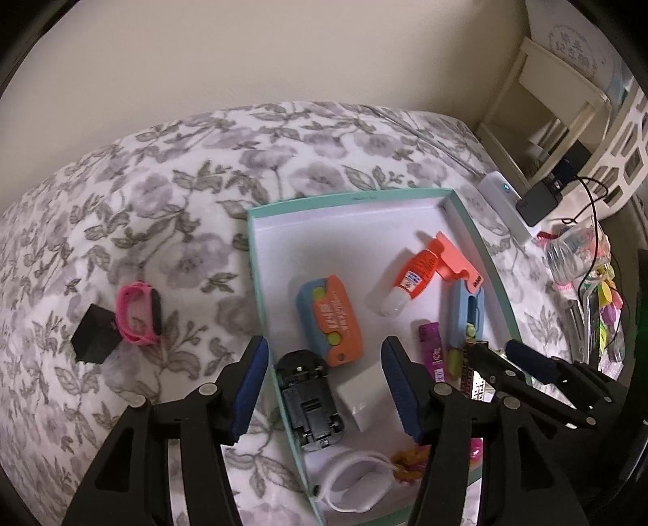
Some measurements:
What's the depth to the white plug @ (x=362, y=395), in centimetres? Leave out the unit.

15.9

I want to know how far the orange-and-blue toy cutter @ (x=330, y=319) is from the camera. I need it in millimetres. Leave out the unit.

185

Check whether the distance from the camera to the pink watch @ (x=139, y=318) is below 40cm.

yes

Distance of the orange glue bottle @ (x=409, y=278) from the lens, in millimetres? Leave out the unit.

208

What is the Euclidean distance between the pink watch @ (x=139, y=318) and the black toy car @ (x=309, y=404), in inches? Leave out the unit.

6.9

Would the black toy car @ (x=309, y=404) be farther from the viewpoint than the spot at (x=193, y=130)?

no

